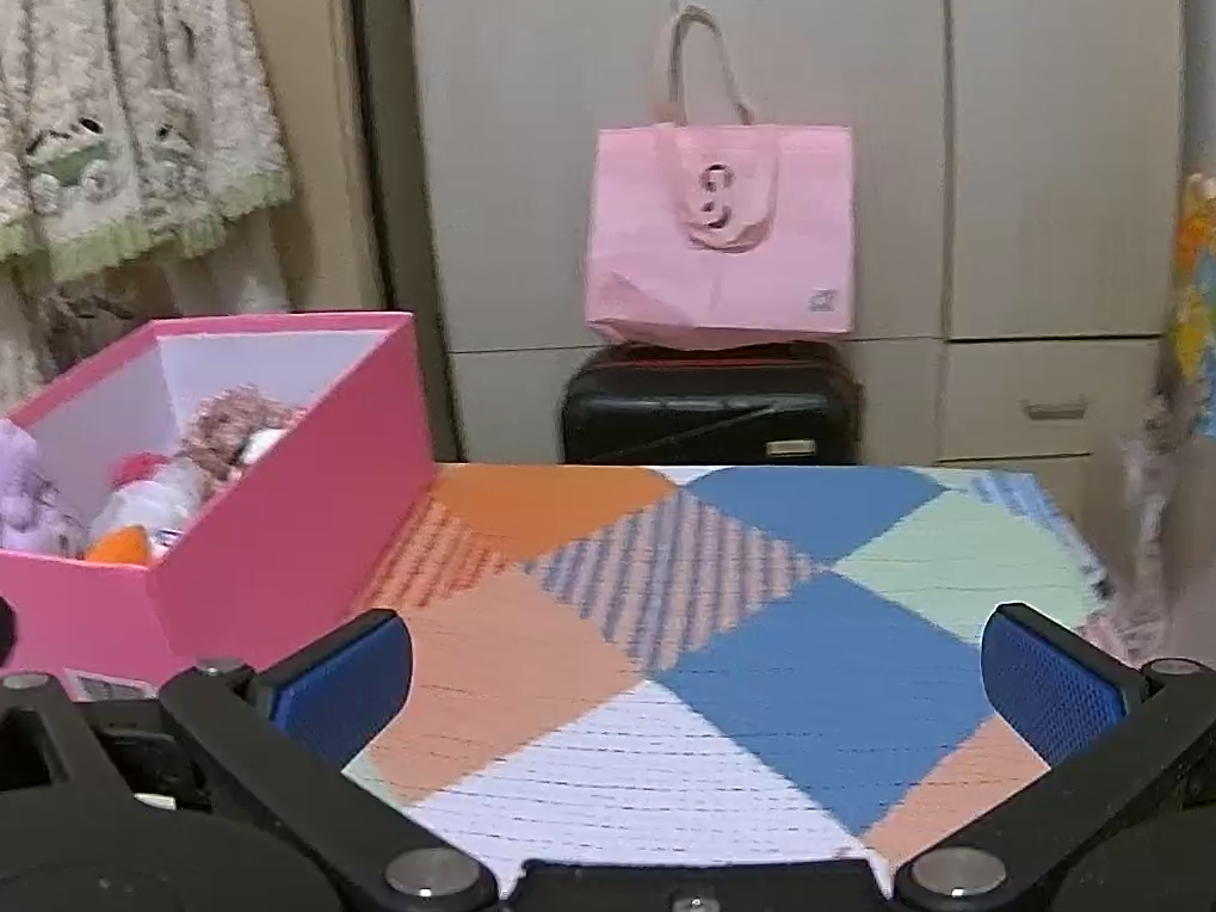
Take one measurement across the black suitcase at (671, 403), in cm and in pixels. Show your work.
Physical size ≈ 35.8 cm
Edge pixels: (560, 403), (862, 403)
Apparent size = 862 − 560 = 302 px
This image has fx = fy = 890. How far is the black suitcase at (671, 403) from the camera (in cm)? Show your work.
Depth = focal length × physical size ÷ apparent size = 890 × 35.8 ÷ 302 = 105.5 cm
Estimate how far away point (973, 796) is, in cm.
30.0
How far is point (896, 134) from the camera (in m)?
1.104
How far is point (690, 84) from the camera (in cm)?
108.9
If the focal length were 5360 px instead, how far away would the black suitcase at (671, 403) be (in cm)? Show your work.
Depth = focal length × physical size ÷ apparent size = 5360 × 35.8 ÷ 302 = 635.4 cm
